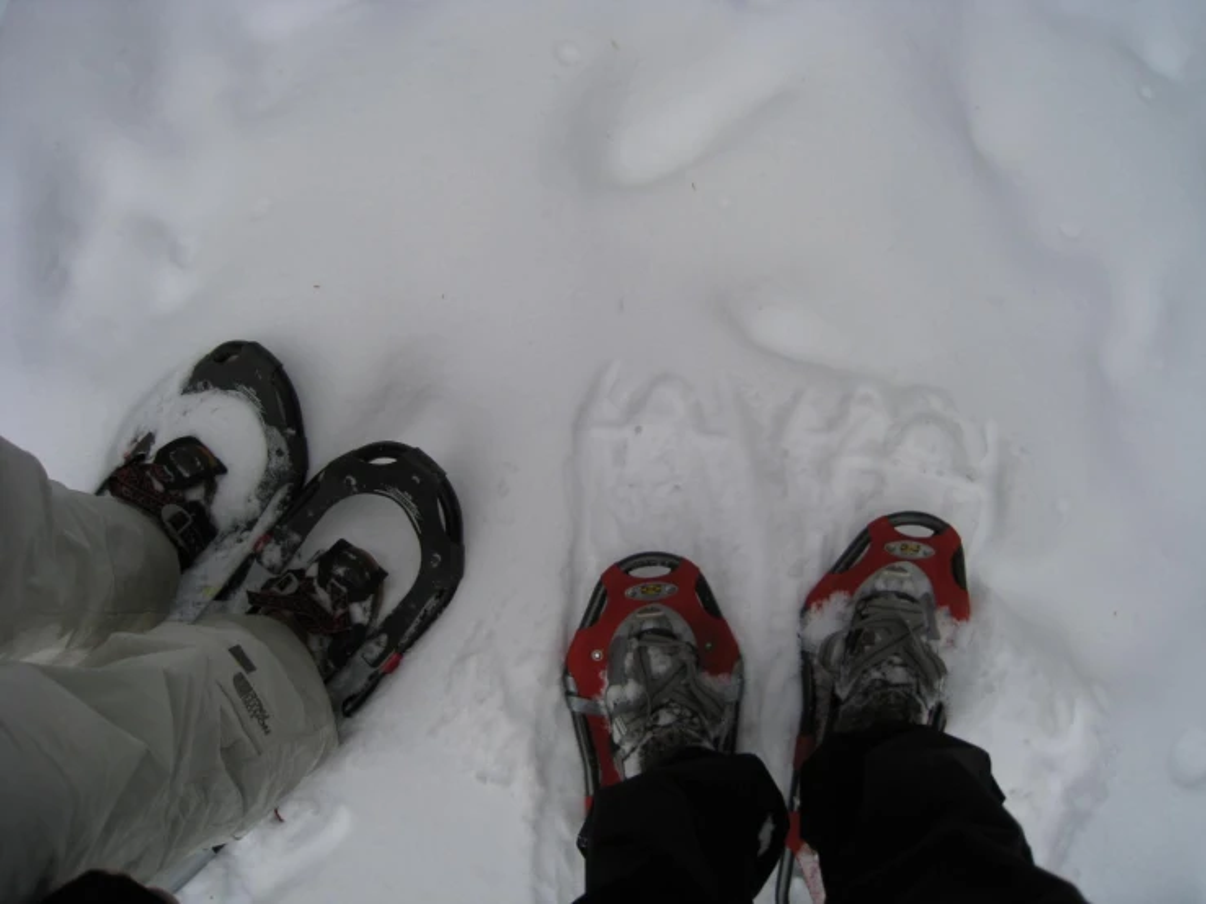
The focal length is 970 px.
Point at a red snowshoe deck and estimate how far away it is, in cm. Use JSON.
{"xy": [847, 581], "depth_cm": 109.2}
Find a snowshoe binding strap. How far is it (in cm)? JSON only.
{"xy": [327, 602], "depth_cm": 110.6}
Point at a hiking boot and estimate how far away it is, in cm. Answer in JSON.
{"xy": [888, 655], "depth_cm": 105.4}
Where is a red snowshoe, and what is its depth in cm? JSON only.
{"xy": [651, 612], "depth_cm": 109.2}
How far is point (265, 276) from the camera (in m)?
1.181
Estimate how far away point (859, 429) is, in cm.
110.1
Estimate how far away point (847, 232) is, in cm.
112.4
